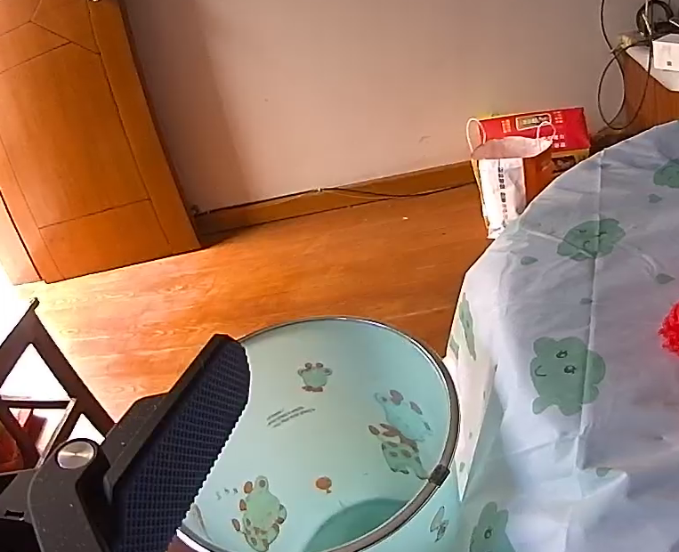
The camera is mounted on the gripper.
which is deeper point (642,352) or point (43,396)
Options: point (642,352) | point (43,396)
point (43,396)
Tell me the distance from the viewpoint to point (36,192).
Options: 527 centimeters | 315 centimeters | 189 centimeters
189 centimeters
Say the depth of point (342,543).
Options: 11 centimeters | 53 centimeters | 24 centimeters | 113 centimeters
53 centimeters
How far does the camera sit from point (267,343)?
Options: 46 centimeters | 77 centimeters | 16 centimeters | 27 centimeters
46 centimeters
